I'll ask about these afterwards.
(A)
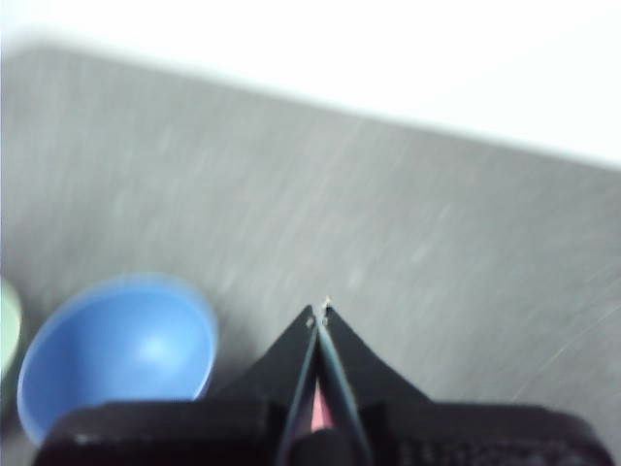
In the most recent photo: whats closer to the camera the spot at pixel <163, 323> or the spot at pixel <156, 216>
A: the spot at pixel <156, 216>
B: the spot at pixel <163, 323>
B
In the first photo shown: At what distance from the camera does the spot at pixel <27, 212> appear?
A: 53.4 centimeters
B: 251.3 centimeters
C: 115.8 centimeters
A
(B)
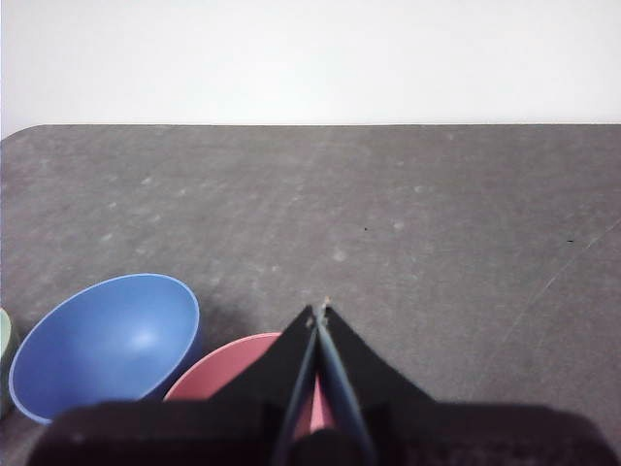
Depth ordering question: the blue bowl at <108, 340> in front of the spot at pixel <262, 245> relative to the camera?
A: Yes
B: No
A
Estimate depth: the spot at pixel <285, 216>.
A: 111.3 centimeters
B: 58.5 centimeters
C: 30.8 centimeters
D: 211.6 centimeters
B
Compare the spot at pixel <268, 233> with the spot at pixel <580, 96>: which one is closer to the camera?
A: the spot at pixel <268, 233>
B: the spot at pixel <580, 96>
A
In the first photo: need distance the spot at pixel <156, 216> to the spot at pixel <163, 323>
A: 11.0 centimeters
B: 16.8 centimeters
B
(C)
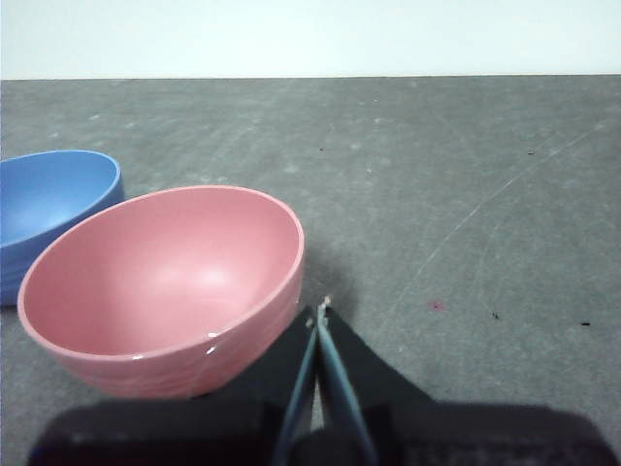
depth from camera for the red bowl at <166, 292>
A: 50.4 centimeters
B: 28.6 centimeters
B
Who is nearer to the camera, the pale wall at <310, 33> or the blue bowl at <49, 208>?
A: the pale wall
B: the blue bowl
B
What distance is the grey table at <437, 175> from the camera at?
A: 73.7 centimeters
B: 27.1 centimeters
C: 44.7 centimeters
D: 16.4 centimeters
C
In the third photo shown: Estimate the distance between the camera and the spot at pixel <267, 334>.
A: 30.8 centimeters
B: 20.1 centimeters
B
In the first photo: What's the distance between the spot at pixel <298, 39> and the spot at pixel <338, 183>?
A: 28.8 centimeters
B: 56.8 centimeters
A
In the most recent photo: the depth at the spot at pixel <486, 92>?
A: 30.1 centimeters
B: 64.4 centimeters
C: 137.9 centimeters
B
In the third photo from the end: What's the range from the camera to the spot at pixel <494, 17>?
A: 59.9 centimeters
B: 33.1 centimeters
A
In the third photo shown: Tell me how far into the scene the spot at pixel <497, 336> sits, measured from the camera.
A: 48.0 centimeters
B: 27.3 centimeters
B
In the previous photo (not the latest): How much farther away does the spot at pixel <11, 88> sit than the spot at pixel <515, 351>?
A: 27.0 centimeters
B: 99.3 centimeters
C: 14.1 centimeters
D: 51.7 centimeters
D
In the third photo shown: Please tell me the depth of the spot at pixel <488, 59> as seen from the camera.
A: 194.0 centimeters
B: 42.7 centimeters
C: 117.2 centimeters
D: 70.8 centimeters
D
